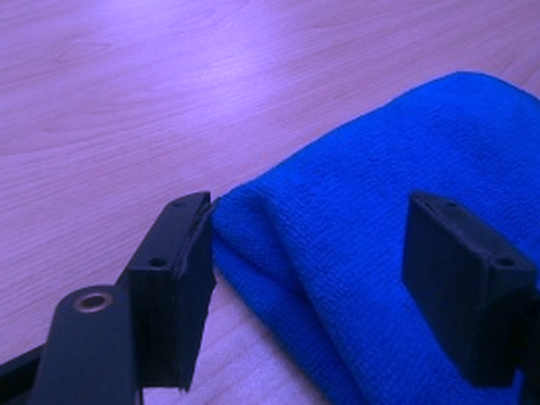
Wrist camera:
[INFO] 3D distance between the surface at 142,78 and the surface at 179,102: 2.9 cm.
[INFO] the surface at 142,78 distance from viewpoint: 23.0 cm.
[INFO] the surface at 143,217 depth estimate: 17.4 cm.
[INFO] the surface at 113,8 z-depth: 27.2 cm.
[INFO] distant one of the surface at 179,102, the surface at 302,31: The surface at 302,31.
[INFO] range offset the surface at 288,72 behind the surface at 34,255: 8.2 cm.
